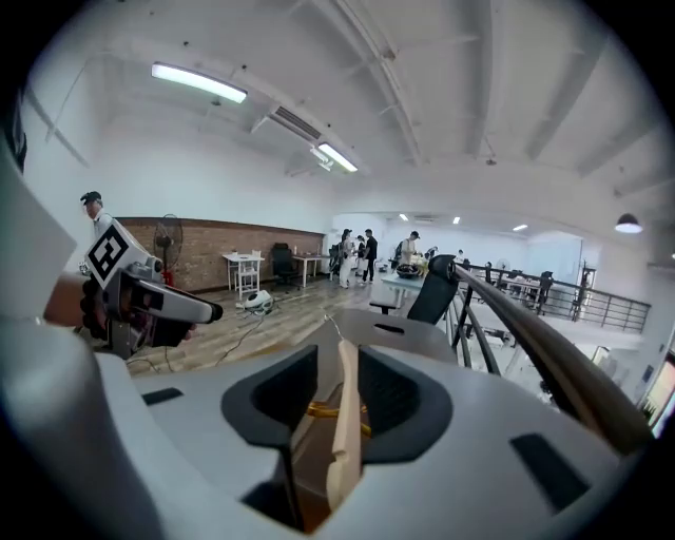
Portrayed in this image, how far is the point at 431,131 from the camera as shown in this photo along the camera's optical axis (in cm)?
223.5

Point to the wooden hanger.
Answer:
(347, 423)

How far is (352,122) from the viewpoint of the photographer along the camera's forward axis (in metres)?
2.342

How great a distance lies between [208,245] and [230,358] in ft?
7.698

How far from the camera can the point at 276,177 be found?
3.336 m

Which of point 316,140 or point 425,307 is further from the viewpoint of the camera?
point 316,140

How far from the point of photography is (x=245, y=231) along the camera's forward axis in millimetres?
3136

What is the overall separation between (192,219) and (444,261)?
3687mm

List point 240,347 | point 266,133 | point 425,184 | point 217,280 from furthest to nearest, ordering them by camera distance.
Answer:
point 425,184
point 217,280
point 266,133
point 240,347

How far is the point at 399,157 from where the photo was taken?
329.3cm

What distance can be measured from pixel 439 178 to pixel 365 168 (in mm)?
1867

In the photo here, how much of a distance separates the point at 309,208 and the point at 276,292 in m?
2.492

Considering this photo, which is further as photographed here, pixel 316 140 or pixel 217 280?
pixel 217 280

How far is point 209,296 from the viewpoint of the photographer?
249.2cm

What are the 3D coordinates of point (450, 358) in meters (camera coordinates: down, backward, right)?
(0.166, -0.230, 0.206)

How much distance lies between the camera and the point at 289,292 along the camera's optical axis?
337.0 cm

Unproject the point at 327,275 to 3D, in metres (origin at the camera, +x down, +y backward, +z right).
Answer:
(0.303, -5.332, -0.334)

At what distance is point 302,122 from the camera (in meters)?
1.773
